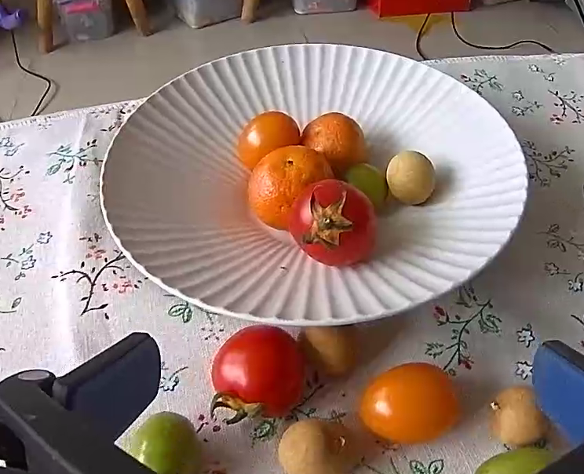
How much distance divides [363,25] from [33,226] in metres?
1.023

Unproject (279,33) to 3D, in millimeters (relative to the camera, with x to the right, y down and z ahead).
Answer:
(-32, -421, 1166)

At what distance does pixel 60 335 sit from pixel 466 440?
18.8 centimetres

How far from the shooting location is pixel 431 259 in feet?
0.817

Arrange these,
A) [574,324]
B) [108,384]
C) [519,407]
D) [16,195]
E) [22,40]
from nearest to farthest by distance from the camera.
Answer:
[108,384], [519,407], [574,324], [16,195], [22,40]

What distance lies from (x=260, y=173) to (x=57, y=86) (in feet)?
3.035

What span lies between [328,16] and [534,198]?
1.003 m

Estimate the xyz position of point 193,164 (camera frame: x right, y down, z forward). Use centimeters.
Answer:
(-5.3, -3.9, 31.1)

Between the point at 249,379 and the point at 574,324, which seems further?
the point at 574,324

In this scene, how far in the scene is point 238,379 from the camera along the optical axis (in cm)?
21.7

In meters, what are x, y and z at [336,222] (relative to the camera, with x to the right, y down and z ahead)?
(0.018, -0.006, 0.238)

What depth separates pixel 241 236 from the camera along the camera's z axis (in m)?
0.286

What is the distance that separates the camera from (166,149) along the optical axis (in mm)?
310

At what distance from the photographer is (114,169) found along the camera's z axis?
0.929 ft

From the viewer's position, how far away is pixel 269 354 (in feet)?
0.724

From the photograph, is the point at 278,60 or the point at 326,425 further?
the point at 278,60

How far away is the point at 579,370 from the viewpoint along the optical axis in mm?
107

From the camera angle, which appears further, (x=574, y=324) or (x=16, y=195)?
(x=16, y=195)

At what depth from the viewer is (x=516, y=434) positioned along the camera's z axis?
0.203 m

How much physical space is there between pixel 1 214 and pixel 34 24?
1109mm

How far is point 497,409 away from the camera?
212 millimetres

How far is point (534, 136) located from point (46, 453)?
14.32 inches

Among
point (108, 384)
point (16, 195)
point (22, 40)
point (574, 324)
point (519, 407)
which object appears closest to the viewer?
point (108, 384)
